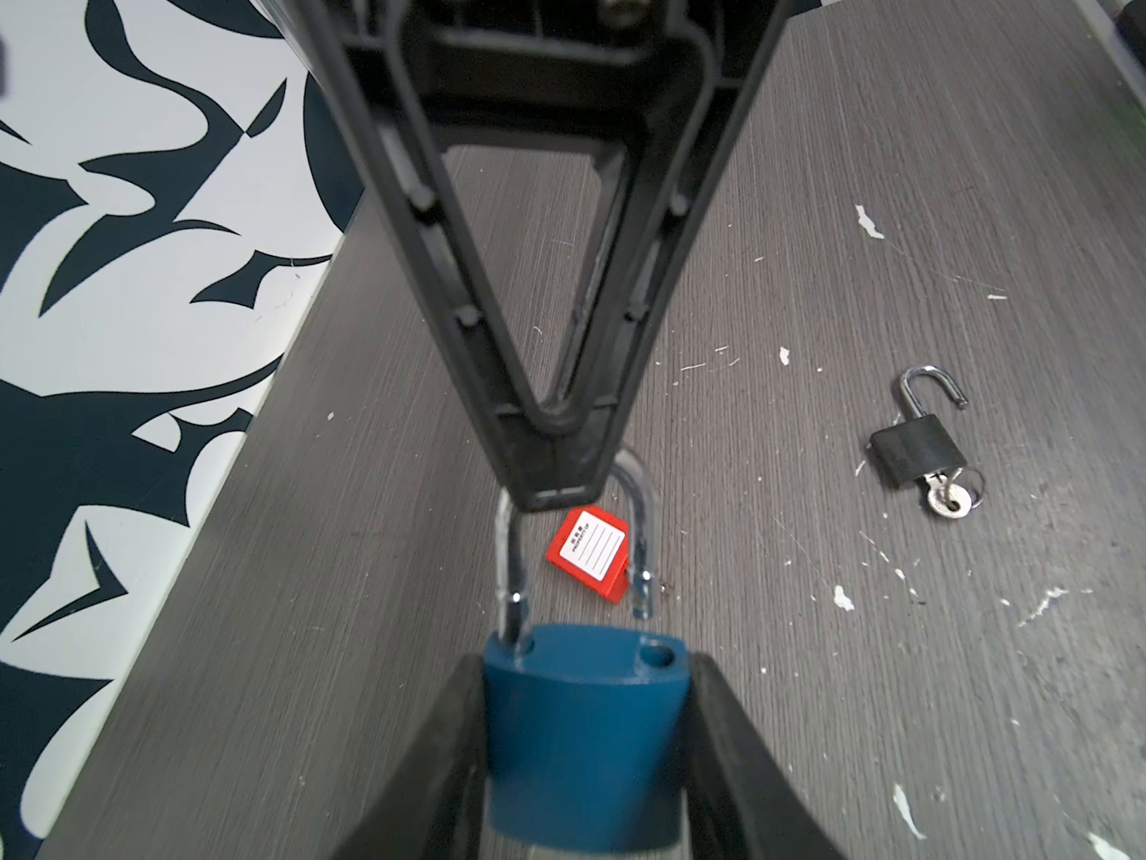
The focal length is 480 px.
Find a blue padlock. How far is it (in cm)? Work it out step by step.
Location: (586, 691)
Edges: (485, 667), (689, 678)
Span in the image = √((689 − 485)² + (678 − 667)²) = 204 px
Physical span ≈ 3.7 cm
Depth = focal length × physical span ÷ span in the image = 480 × 3.7 ÷ 204 = 8.7 cm
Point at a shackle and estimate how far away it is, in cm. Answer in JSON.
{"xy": [518, 643], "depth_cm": 8.8}
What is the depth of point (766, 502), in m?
0.267
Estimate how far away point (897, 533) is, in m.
0.237
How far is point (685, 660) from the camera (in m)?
0.088
